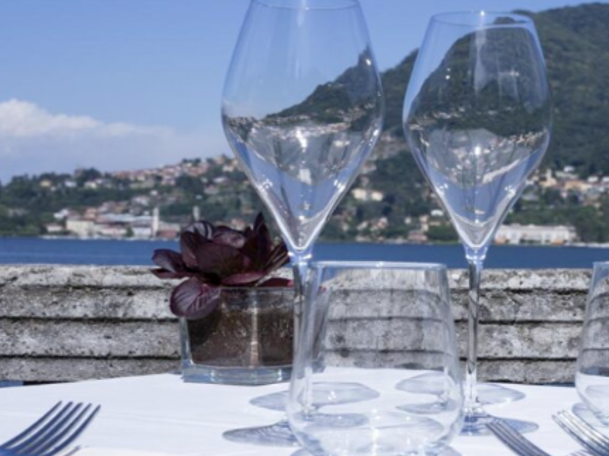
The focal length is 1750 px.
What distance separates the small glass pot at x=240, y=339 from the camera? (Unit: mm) 1190 millimeters
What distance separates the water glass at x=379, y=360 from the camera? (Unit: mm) 769 millimeters
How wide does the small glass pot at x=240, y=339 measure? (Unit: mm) 85 millimeters
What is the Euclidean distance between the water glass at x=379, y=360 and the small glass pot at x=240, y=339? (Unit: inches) 17.2 inches
